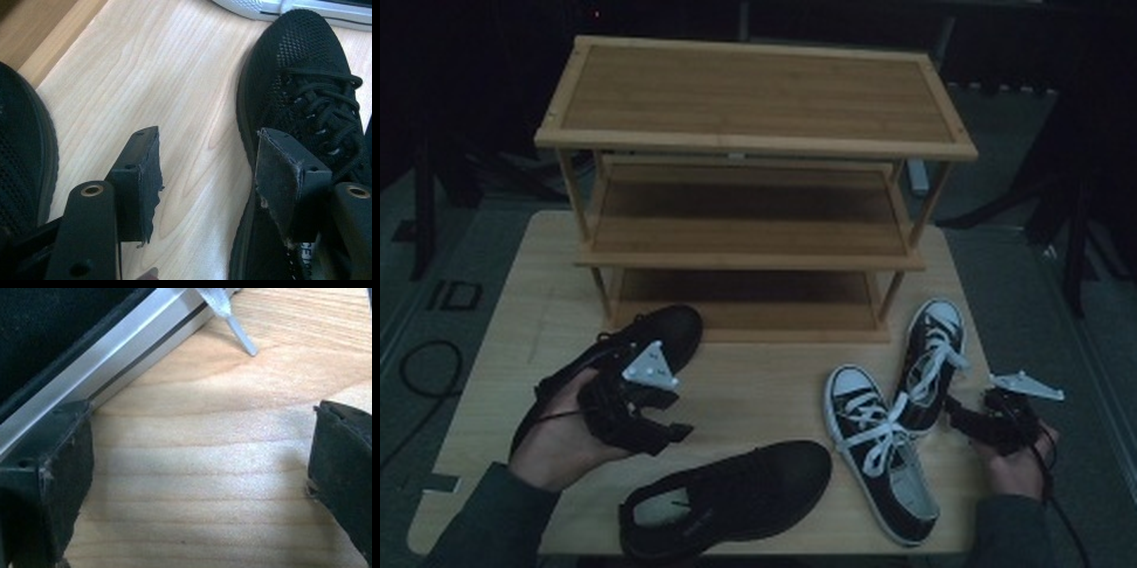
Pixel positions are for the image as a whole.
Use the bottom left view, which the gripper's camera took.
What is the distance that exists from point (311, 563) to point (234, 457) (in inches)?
1.37

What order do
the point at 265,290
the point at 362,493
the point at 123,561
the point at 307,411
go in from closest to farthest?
the point at 362,493
the point at 123,561
the point at 307,411
the point at 265,290

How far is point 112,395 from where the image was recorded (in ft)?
0.38

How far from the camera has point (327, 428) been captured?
8.6cm

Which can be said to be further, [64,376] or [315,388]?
[315,388]

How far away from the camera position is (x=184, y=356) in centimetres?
12.7

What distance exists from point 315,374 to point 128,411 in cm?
6.4

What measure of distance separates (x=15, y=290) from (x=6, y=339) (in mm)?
11

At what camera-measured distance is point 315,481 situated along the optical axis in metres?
0.10

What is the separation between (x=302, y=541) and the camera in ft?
0.33

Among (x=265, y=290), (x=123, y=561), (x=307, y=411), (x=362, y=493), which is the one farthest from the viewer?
(x=265, y=290)

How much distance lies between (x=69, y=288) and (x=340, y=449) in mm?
72

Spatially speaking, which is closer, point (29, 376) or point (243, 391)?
point (29, 376)

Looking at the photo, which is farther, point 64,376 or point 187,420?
point 187,420

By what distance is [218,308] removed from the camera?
4.30 inches

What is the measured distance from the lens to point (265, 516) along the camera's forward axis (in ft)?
0.34

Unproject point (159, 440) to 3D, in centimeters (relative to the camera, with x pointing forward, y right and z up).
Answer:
(11.3, -0.8, -0.4)

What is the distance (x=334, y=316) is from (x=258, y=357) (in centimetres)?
3.6

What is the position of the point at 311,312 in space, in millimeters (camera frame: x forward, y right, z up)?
(138, 47, 44)

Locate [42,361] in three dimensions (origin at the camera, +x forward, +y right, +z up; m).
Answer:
(0.086, -0.035, 0.016)

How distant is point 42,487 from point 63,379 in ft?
0.12

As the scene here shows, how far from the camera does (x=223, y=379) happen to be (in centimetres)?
12.3

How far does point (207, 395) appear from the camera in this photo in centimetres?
12.1
